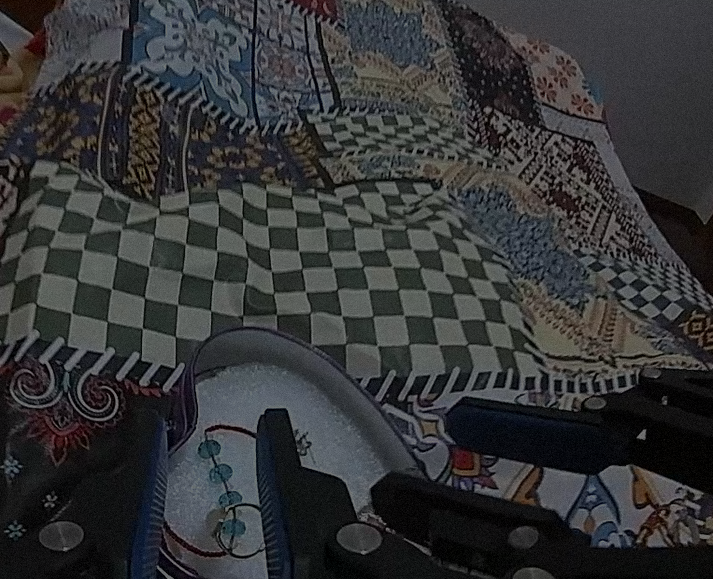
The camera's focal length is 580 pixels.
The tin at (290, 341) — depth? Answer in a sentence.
Seen from the camera, the tin at (290, 341) lies at a depth of 0.215 m.
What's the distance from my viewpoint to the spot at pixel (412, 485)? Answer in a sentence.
Looking through the camera, the spot at pixel (412, 485) is about 0.144 m away.
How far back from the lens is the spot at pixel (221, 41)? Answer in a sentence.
In camera coordinates, the spot at pixel (221, 41) has a depth of 0.485 m.
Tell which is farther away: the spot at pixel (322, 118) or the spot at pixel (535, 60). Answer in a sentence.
Seen from the camera, of the spot at pixel (322, 118) and the spot at pixel (535, 60) the further one is the spot at pixel (535, 60).
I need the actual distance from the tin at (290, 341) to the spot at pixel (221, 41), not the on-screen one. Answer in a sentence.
distance from the tin at (290, 341) to the spot at pixel (221, 41) is roughly 0.379 m
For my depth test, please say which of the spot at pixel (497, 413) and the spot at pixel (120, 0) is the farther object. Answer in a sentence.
For the spot at pixel (497, 413) versus the spot at pixel (120, 0), the deeper object is the spot at pixel (120, 0).
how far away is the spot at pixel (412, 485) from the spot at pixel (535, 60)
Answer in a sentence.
A string stretched from the spot at pixel (535, 60) to the spot at pixel (412, 485) would measure 0.775 m.
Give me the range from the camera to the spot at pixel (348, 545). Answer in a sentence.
Along the camera's viewing axis, the spot at pixel (348, 545) is 0.079 m out.
